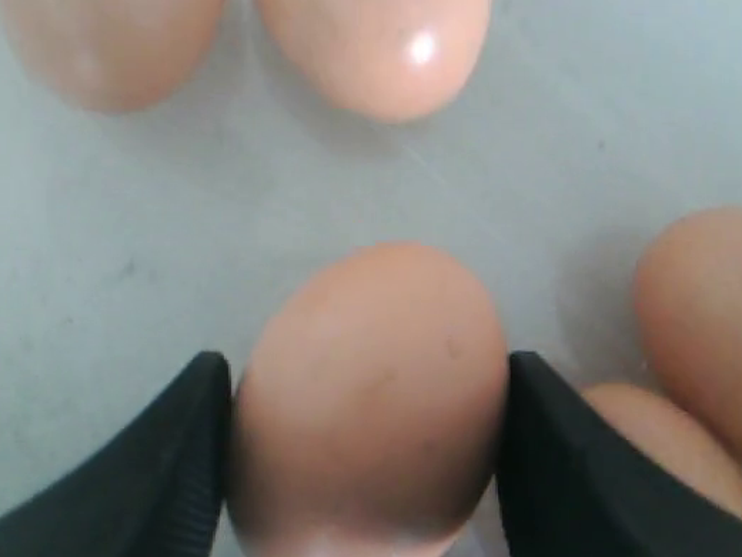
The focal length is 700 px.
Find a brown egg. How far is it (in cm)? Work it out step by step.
Pixel: (370, 396)
Opposite edges: (236, 409), (500, 424)
Size in pixels = sqrt((500 - 236)**2 + (424 - 409)**2) = 264 px
Actual size ~ 3.9 cm
Distance = focal length * actual size / size in pixels = 700 * 3.9 / 264 = 10.3 cm
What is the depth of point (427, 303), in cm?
10.5
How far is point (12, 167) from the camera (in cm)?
14.9
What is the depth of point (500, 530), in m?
0.142
